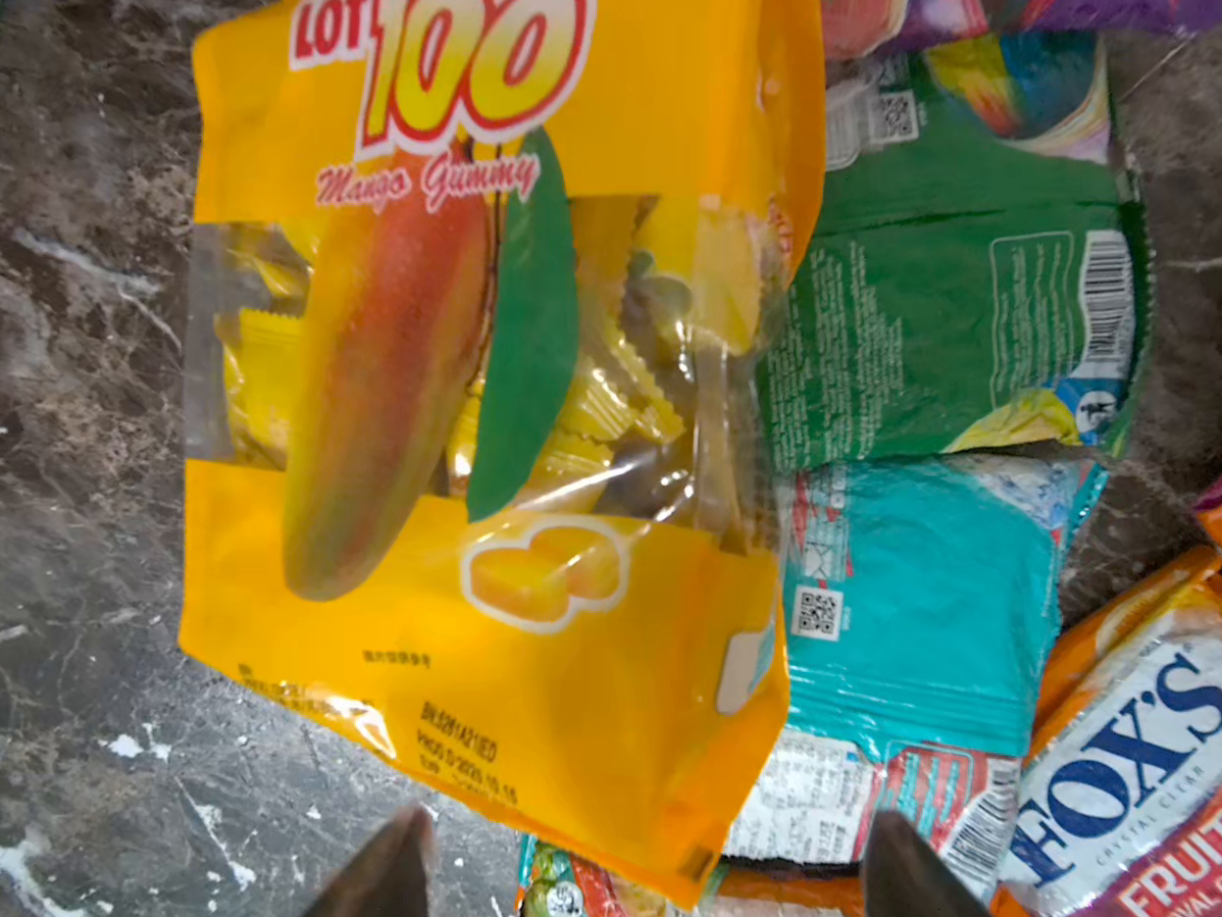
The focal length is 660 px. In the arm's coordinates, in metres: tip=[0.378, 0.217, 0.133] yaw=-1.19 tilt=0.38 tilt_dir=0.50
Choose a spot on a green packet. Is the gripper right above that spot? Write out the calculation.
Green packet: pixel (974, 284)
Where the gripper would land: (642, 787)
Error right in the image ≈ 0.080 m
Error up in the image ≈ 0.087 m
Image right, in the arm's axes = (cos(yaw), sin(yaw)) = (cos(-1.19), sin(-1.19)) = (0.372, -0.928)
Image up, in the arm's axes = (-sin(yaw), cos(yaw)) = (0.928, 0.372)
Move = error right × image right + error up × image up = 0.080 × (0.372, -0.928) + 0.087 × (0.928, 0.372) = (0.110, -0.042) m
New position = tip + move = (0.378, 0.217) + (0.110, -0.042) = (0.488, 0.175) m
Distance to move = √(0.110² + (-0.042)²) = 0.118 m
Lined up (within 0.02 m)? 0.118 ≥ 0.02, so no
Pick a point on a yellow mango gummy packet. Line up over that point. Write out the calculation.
Yellow mango gummy packet: pixel (510, 191)
Where the gripper would land: (642, 787)
Error right in the image ≈ -0.023 m
Error up in the image ≈ 0.094 m
Image right, in the arm's axes = (cos(yaw), sin(yaw)) = (cos(-1.19), sin(-1.19)) = (0.372, -0.928)
Image up, in the arm's axes = (-sin(yaw), cos(yaw)) = (0.928, 0.372)
Move = error right × image right + error up × image up = -0.023 × (0.372, -0.928) + 0.094 × (0.928, 0.372) = (0.079, 0.056) m
New position = tip + move = (0.378, 0.217) + (0.079, 0.056) = (0.457, 0.273) m
Distance to move = √(0.079² + 0.056²) = 0.097 m
Lined up already (within 0.02 m)? 0.097 ≥ 0.02, so no
